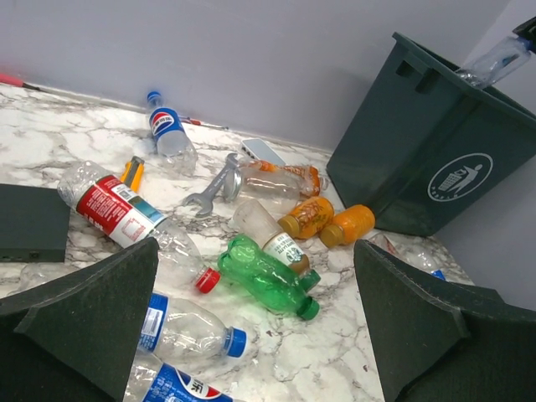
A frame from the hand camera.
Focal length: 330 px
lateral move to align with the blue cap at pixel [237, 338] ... left by 3.0 centimeters
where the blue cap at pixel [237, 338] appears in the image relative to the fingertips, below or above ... below
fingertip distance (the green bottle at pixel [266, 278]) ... 30.4 centimeters
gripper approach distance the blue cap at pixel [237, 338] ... 3.9 centimeters
